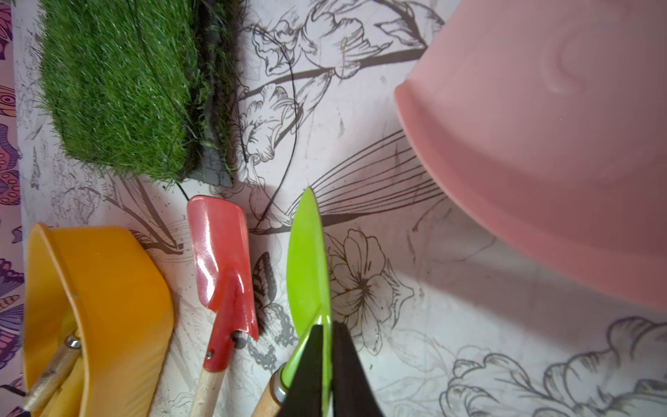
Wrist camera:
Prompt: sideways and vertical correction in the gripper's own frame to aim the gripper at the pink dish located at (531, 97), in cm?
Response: Go 7.3 centimetres to the right and 8.2 centimetres up.

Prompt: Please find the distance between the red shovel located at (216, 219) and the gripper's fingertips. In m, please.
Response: Estimated at 0.107 metres.

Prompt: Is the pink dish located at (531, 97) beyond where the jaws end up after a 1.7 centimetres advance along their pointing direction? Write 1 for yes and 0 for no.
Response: 1

